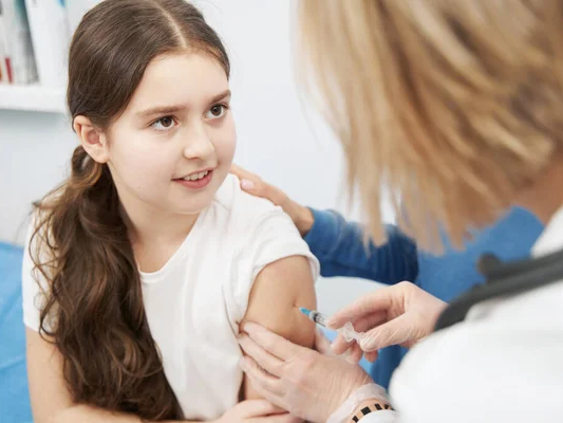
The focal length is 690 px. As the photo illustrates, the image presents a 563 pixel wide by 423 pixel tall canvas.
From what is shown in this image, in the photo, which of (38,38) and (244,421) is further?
(38,38)

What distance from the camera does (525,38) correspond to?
556 millimetres

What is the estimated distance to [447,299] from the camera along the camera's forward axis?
1215 mm

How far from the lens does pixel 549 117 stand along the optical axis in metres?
0.58

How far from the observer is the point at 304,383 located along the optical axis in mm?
1143

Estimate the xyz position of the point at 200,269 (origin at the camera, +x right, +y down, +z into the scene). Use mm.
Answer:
(-146, 103, 1242)

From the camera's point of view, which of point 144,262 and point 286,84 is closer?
point 144,262

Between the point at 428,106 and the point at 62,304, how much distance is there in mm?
908

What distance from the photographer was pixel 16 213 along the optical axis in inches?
102

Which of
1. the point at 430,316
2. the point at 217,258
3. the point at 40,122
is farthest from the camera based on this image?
the point at 40,122

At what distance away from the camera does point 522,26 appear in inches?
21.8

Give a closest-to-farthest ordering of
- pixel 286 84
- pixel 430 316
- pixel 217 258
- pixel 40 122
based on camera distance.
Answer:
1. pixel 430 316
2. pixel 217 258
3. pixel 286 84
4. pixel 40 122

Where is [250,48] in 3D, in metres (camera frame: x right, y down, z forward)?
(-0.08, -0.45, 1.91)

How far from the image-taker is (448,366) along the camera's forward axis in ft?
1.97

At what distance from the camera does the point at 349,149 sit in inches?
26.0

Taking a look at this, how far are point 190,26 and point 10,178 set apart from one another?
1633 mm

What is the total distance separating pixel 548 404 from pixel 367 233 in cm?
25

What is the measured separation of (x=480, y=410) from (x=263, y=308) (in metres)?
0.64

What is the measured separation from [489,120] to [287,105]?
4.47 ft

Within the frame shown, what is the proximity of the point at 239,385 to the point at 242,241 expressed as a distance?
0.28 meters

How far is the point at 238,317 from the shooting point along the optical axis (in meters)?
1.22

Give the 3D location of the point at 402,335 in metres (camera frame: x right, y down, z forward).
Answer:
(0.18, 0.18, 1.03)

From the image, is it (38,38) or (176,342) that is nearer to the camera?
(176,342)
